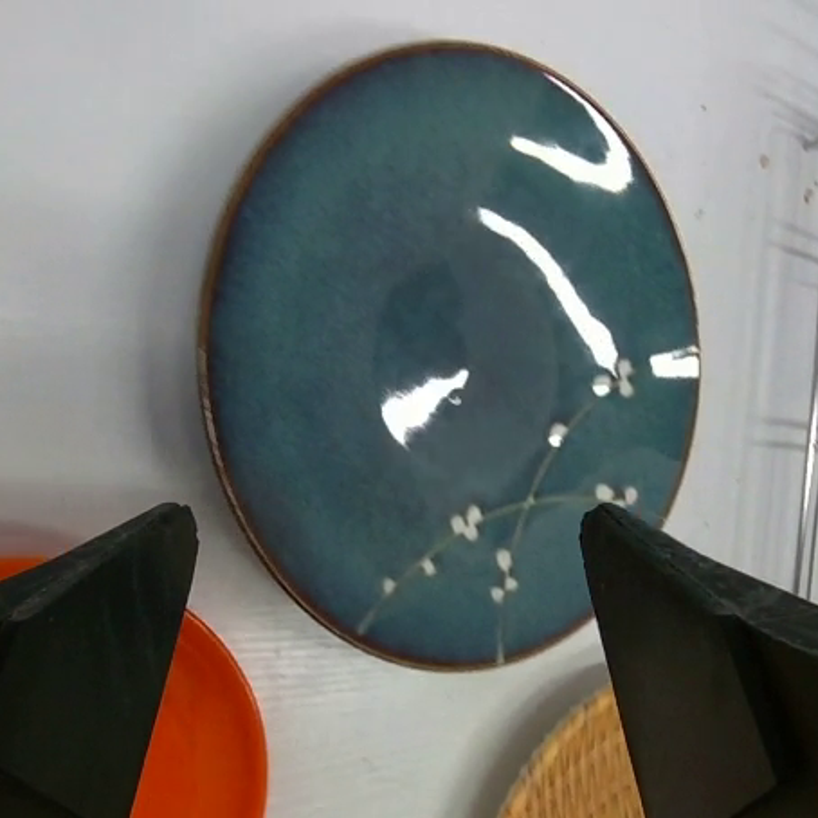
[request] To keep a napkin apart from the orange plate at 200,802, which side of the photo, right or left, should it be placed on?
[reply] Right.
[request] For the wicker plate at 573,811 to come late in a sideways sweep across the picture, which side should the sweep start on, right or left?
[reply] Left.
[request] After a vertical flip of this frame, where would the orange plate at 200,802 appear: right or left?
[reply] Left.
